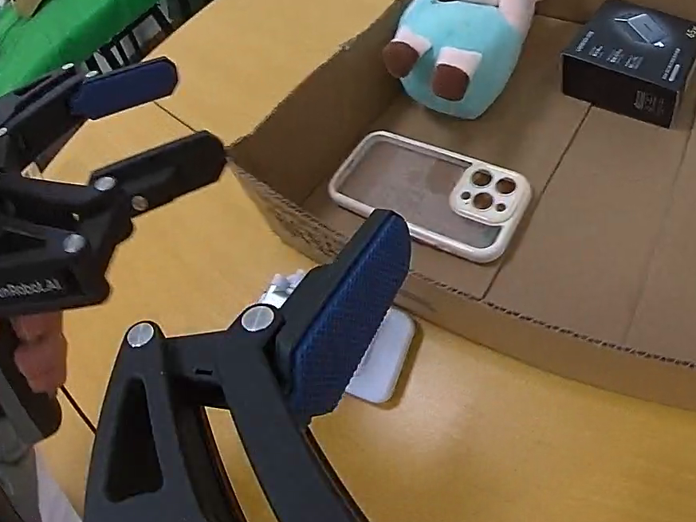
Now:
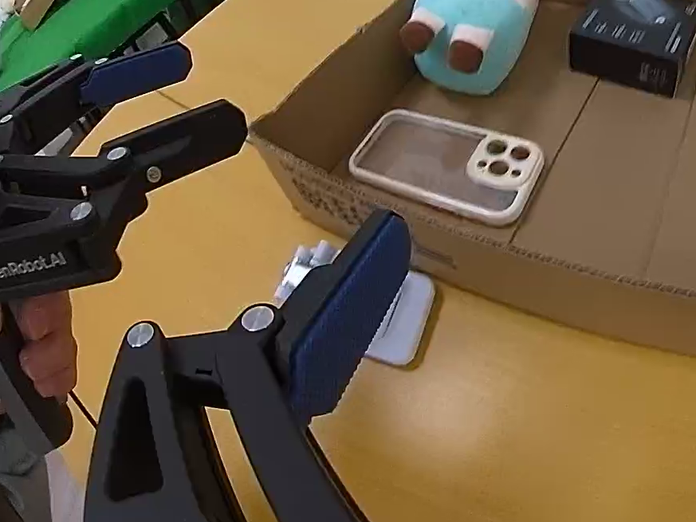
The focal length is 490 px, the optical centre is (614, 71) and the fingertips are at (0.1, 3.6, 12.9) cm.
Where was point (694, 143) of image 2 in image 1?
[690, 177]
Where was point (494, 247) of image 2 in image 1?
[471, 300]
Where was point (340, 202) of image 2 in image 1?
[314, 236]
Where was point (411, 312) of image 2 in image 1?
[389, 352]
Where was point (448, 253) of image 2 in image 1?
[426, 298]
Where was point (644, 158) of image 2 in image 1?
[636, 193]
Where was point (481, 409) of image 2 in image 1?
[461, 449]
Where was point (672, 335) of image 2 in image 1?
[657, 391]
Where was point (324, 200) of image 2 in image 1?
[300, 231]
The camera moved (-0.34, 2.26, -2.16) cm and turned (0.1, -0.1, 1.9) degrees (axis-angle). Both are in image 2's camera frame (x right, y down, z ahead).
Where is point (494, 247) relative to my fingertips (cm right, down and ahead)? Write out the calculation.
Match in image 1: (471, 300)
Lens distortion: too large to triangulate
Depth by eye ≈ 22.3 cm
Right of the camera ≈ -5.9 cm
Down from the camera ≈ 8.6 cm
From the fingertips = (right, down, depth) − fingertips = (-5.9, 8.6, 22.3) − (0.1, 3.6, 12.9) = (-6.0, 5.0, 9.4) cm
Would the fingertips close on that exact spot? no
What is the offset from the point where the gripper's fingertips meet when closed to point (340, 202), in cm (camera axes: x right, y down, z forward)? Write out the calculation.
Match in image 1: (314, 236)
Lens distortion: too large to triangulate
Depth by eye ≈ 25.9 cm
Right of the camera ≈ -16.9 cm
Down from the camera ≈ 8.1 cm
From the fingertips = (right, down, depth) − fingertips = (-16.9, 8.1, 25.9) − (0.1, 3.6, 12.9) = (-17.0, 4.5, 13.0) cm
Would the fingertips close on that exact spot? no
